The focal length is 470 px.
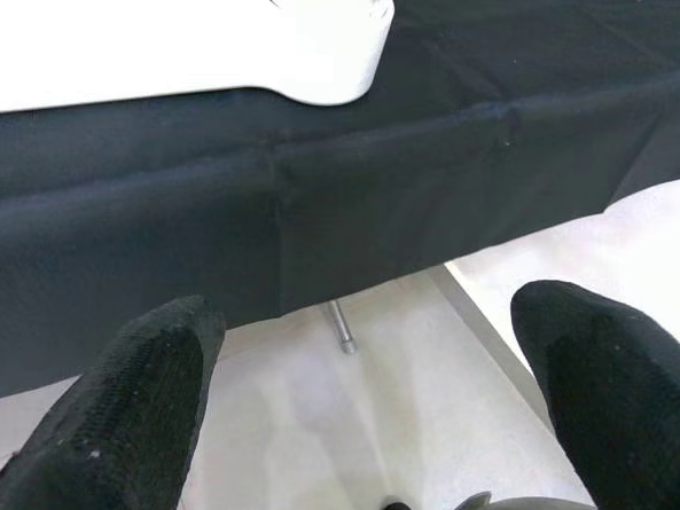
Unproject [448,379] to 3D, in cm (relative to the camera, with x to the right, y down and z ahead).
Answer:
(22.9, 26.3, 98.1)

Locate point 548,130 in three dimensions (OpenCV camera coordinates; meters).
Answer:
(0.137, -0.082, 0.305)

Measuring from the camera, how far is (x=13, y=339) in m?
0.239

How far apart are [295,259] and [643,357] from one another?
227 millimetres

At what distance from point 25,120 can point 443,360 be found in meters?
0.918

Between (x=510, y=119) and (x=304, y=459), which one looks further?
(x=304, y=459)

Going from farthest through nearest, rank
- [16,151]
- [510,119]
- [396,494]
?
[396,494]
[510,119]
[16,151]

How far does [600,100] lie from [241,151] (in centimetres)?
24.8

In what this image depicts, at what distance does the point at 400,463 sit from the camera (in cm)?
87.5

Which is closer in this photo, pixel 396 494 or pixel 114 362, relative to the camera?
pixel 114 362

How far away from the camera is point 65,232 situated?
20.6cm

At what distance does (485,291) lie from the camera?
97.6 centimetres

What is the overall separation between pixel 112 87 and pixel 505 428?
94.1cm

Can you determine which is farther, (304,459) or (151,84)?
(304,459)

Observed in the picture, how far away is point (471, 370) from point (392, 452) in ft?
0.817

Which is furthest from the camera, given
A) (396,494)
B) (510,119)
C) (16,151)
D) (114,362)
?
(396,494)

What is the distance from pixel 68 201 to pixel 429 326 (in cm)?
92.3

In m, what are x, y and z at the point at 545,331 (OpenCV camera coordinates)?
(0.039, 0.015, 0.089)

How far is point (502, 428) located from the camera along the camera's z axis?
935mm

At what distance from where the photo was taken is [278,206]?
0.800 ft

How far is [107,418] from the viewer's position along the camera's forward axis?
6.2 centimetres

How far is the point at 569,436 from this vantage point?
8.0cm

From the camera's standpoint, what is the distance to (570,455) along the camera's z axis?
7.9 cm
